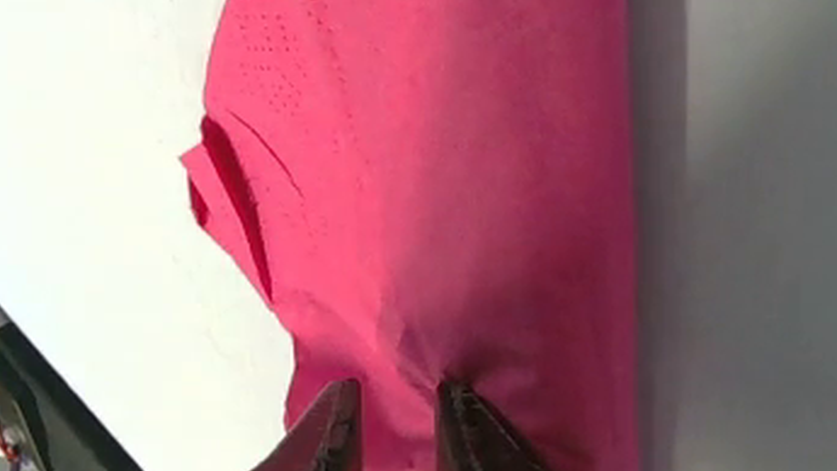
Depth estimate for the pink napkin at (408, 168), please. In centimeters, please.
12.9 cm
